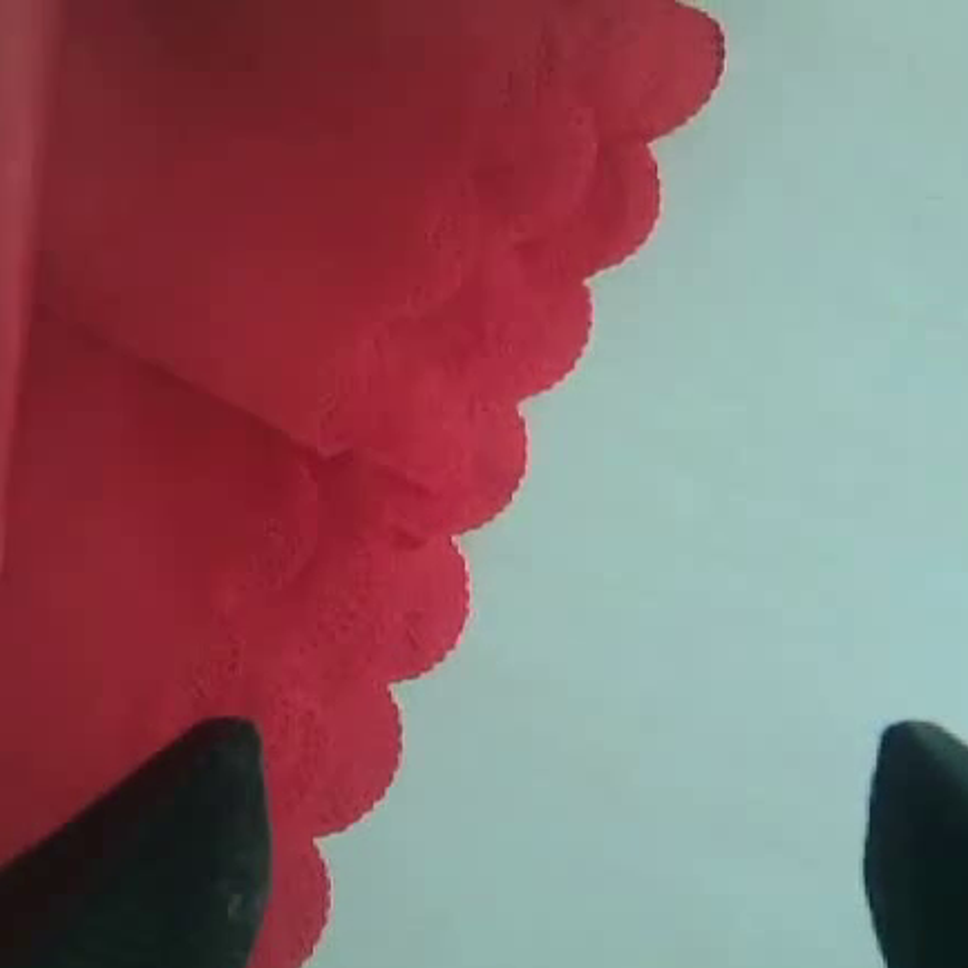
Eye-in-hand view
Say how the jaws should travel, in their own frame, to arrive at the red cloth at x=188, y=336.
Left 0.081m; up 0.022m; forward 0.138m
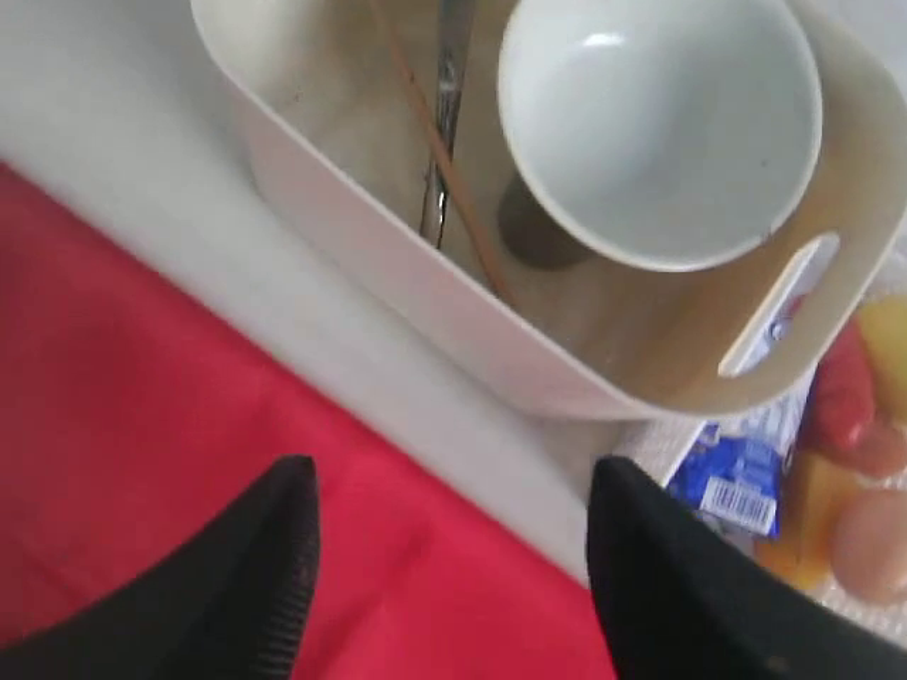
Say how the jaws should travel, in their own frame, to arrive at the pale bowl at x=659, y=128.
Right 0.086m; up 0.044m; forward 0.193m
